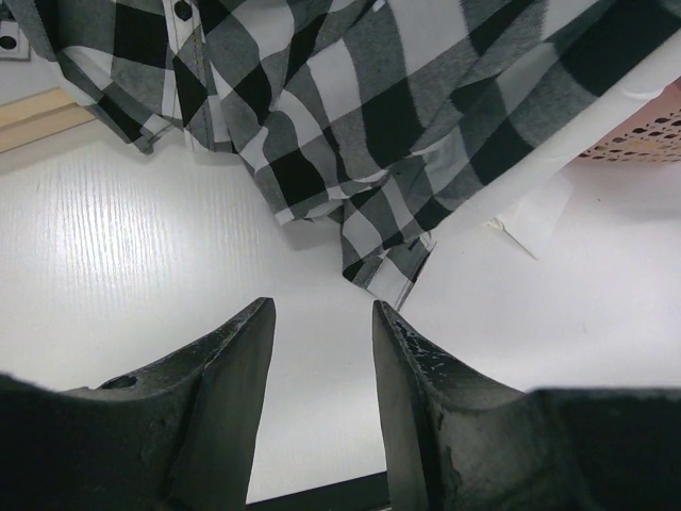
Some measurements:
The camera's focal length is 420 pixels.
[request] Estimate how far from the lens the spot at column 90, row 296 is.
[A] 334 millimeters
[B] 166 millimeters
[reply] [A]
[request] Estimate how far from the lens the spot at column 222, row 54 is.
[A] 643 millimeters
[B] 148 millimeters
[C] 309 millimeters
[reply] [C]
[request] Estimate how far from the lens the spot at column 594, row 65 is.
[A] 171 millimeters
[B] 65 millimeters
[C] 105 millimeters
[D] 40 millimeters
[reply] [A]
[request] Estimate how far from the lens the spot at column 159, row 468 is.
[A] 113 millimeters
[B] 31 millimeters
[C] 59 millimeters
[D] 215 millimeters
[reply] [C]
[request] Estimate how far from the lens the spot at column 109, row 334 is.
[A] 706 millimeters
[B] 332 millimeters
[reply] [B]
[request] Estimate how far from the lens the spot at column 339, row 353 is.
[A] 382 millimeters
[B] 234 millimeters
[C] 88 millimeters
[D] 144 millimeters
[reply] [A]
